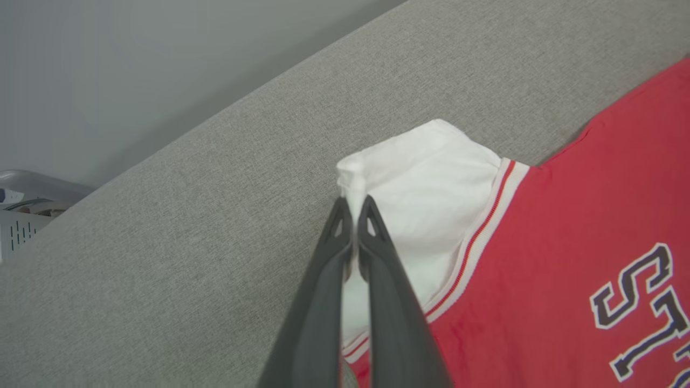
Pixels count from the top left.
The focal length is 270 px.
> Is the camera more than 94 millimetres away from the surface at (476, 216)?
Yes.
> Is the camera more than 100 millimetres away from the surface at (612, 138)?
Yes.
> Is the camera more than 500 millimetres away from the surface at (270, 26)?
No.
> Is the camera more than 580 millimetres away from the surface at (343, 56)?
No.
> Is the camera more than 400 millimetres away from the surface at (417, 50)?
No.
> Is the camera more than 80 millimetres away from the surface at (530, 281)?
Yes.
